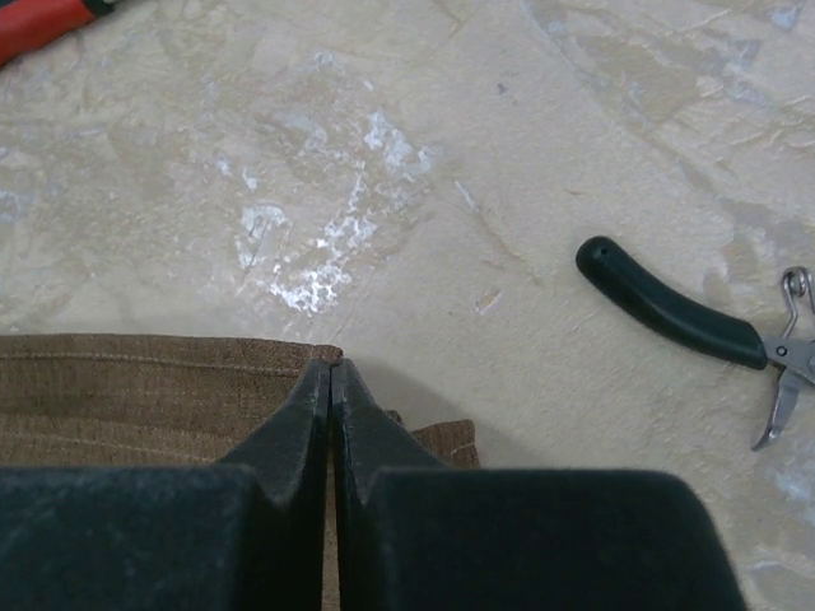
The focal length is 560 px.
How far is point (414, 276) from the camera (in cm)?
18.6
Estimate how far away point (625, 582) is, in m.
0.030
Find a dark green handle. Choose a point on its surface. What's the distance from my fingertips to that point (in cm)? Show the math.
Where the fingertips would meet: at (330, 371), depth: about 15.0 cm
Dark green handle: at (713, 334), depth: about 15.7 cm
Ahead = object depth - fingertip depth = 15.7 - 15.0 = 0.7 cm
Right of the fingertips: about 11.0 cm
Down from the fingertips: about -1.0 cm
Distance = sqrt(ahead^2 + right^2 + down^2) = sqrt(0.7^2 + 11.0^2 + (-1.0)^2) = 11.1 cm
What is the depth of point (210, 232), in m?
0.202
